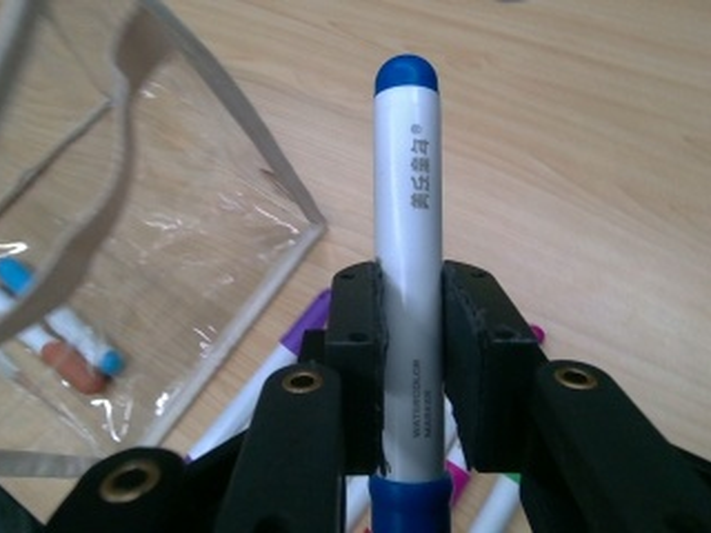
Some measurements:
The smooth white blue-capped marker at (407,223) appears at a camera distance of 0.10 meters.
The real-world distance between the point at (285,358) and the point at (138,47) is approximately 0.18 meters.
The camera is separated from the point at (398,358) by 0.10 meters.
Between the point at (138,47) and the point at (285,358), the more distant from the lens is the point at (285,358).
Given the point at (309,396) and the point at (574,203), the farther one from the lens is the point at (574,203).
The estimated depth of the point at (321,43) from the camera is 0.41 meters.
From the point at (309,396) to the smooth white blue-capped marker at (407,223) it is 0.05 meters.
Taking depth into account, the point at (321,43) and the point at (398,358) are 0.38 meters apart.
